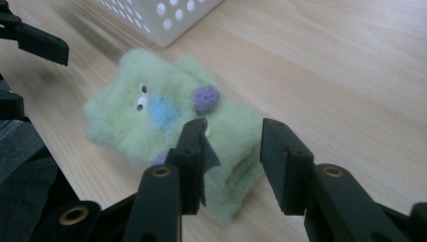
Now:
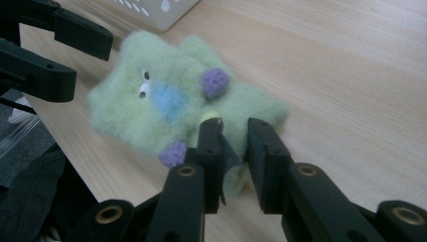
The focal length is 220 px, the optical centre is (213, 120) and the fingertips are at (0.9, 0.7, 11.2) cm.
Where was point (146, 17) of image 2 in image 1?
[148, 34]
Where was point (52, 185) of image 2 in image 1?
[44, 193]
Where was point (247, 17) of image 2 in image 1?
[246, 40]
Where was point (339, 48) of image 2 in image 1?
[334, 81]
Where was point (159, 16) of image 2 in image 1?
[159, 34]
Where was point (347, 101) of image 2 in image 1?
[338, 134]
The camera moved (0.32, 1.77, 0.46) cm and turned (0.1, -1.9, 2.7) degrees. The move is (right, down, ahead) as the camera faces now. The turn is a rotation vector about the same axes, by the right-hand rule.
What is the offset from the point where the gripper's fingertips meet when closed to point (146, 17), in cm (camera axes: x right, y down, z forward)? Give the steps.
In image 1: (148, 34)
Lens distortion: small
With the camera's turn undone = (148, 34) rotated by (-0.1, 1.9, -2.7) degrees = (152, 38)
Shift in y = 38 − 17 = 21 px
Pixels from centre = 38 − 120 = -82 px
Depth = (focal length × move down − pixels from centre × move ahead) / shift = (220 × 1.77 − (-82) × 0.46) / 21 = (389.4 − (-37.72)) / 21 = 427.12 / 21 = 20.3 cm
Right of the camera = (x − centre x) × depth / focal length = (146 − 213) × 20.3 / 220 = -6.2 cm
Down from the camera = (y − centre y) × depth / focal length = (17 − 120) × 20.3 / 220 = -9.5 cm
From the fingertips = (right, down, depth) − fingertips = (-6.2, -9.5, 20.3) − (0.9, 0.7, 11.2) = (-7.1, -10.2, 9.1) cm
If I closed now, would that point be between the fingertips? no
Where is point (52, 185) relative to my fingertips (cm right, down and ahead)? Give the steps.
In image 1: (44, 193)
Lens distortion: small, but there's too little parallax to triangulate reliably
Depth ≈ 24.9 cm
Right of the camera ≈ -18.4 cm
Down from the camera ≈ 7.3 cm
From the fingertips = (right, down, depth) − fingertips = (-18.4, 7.3, 24.9) − (0.9, 0.7, 11.2) = (-19.3, 6.6, 13.7) cm
If I closed now, would that point be between the fingertips? no
